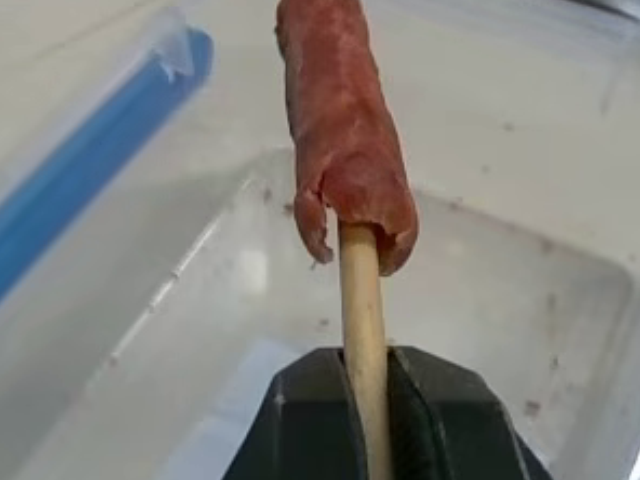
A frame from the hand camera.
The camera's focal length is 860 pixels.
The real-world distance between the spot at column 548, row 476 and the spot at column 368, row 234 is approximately 51mm.
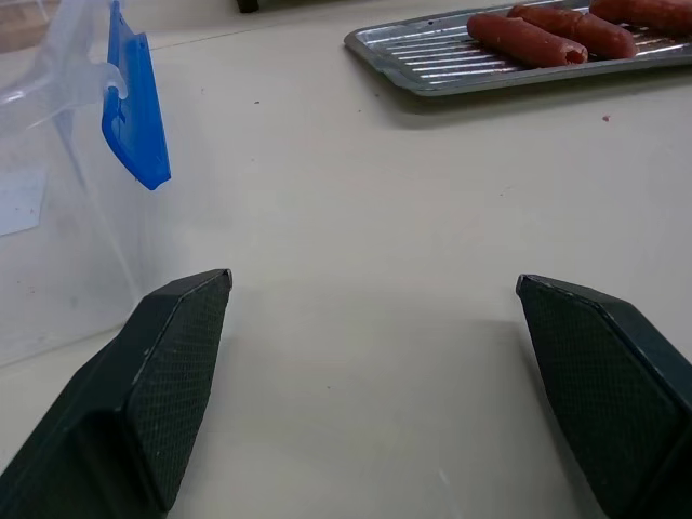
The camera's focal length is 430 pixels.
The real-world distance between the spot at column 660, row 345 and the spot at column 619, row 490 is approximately 23mm.
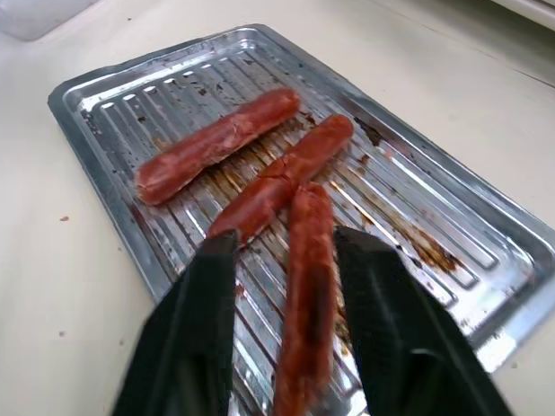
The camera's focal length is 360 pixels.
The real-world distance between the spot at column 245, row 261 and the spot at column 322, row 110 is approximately 95mm.
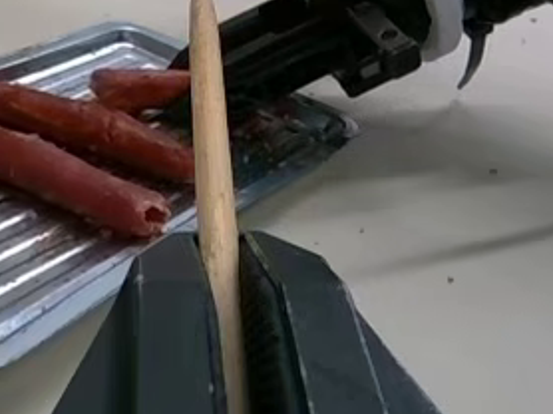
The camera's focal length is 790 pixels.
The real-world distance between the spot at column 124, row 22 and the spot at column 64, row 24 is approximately 34mm.
